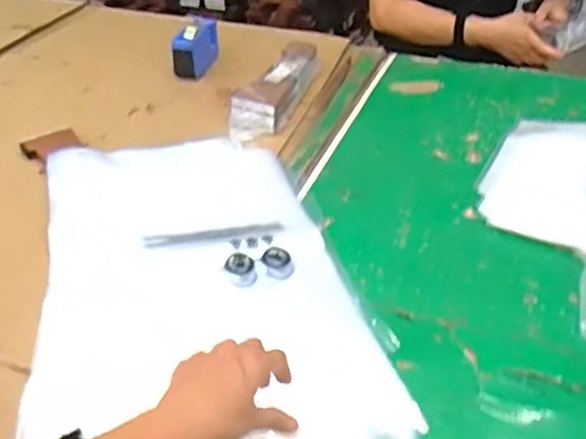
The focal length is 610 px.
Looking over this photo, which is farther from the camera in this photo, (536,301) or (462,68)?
(462,68)

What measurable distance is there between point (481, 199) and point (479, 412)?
1.108 ft

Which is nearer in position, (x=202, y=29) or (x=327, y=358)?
(x=327, y=358)

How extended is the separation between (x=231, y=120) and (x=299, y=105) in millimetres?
131

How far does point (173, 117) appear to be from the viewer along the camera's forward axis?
1.004m

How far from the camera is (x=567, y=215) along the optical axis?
2.582 ft

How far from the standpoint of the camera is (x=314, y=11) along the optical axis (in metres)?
2.004

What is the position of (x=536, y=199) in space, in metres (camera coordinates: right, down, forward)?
(0.319, -0.026, 0.818)

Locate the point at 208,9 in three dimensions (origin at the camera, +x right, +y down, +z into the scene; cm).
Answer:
(-27.6, -68.8, 200.5)

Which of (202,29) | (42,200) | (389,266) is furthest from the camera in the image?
(202,29)

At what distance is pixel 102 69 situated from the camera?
1.114m

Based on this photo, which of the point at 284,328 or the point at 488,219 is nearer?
the point at 284,328

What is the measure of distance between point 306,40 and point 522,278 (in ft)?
2.010

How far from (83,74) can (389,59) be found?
576 mm

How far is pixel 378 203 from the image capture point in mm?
839

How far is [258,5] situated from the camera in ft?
6.326

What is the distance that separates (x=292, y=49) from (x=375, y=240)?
1.518 ft

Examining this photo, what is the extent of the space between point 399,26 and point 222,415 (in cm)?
105.1

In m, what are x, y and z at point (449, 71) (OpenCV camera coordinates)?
(0.290, -0.275, 1.152)

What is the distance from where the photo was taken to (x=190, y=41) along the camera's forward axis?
3.483ft

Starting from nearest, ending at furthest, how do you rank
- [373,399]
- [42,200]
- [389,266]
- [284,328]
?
[373,399] < [284,328] < [389,266] < [42,200]

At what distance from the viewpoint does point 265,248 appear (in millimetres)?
749

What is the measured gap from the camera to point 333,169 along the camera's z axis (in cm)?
90.7
